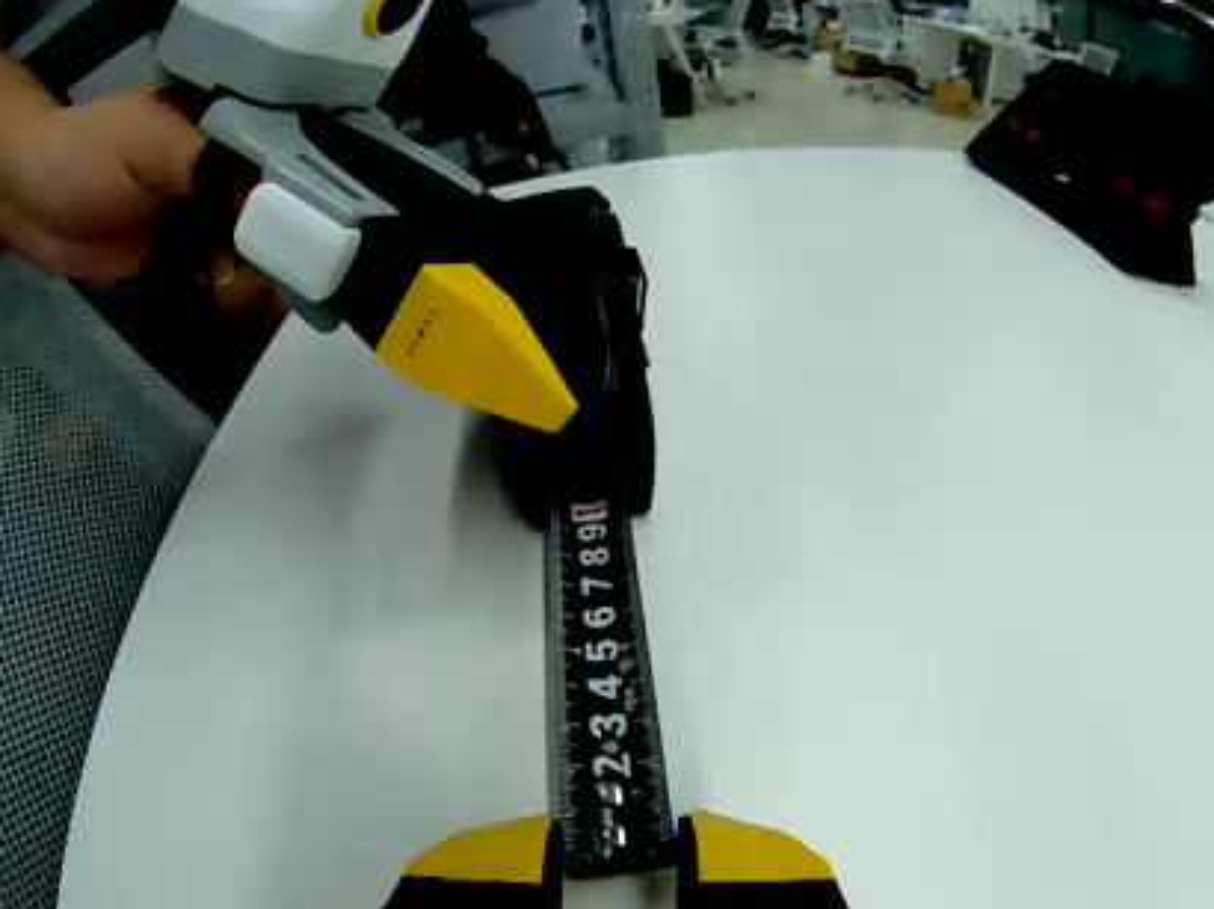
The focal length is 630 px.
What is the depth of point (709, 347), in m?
0.248
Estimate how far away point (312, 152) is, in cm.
13.4
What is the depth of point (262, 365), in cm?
30.4
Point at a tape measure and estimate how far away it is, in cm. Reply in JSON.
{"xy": [608, 756], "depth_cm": 12.6}
